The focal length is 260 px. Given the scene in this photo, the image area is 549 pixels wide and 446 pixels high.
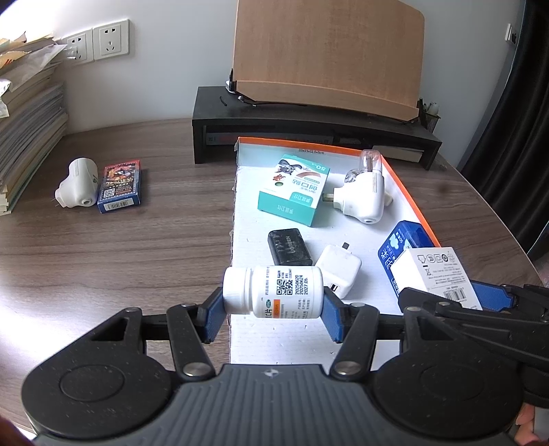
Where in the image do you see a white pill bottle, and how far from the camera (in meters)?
[272, 291], 0.133 meters

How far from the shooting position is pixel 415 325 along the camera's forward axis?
0.257ft

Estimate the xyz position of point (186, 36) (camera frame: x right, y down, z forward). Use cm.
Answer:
(-17.5, -39.8, 37.6)

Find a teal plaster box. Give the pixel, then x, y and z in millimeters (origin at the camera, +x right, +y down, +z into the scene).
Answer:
[293, 190], at (24, -51, 299)

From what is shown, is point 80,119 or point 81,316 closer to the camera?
point 81,316

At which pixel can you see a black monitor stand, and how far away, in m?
(308, 127), 0.372 m

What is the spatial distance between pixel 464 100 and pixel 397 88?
44.5cm

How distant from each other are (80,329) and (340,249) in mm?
269

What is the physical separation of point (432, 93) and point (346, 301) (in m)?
0.701

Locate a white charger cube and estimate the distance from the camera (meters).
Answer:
[338, 271], 0.229 meters

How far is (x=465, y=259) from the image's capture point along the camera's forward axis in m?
0.309

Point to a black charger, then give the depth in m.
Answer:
[290,246], 0.253 m

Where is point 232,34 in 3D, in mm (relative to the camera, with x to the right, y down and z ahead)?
(-84, -404, 396)

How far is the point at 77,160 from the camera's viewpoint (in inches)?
10.06

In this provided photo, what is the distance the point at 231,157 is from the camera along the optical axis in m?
0.397

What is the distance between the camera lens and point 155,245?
0.856ft

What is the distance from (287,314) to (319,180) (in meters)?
0.224

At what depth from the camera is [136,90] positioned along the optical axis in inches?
16.96

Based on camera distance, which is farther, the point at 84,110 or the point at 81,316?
the point at 84,110

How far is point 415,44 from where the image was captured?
360 mm

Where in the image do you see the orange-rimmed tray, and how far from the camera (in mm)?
(410, 202), 301 mm

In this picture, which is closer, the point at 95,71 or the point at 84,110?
the point at 95,71

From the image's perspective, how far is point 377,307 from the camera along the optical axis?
0.239 metres
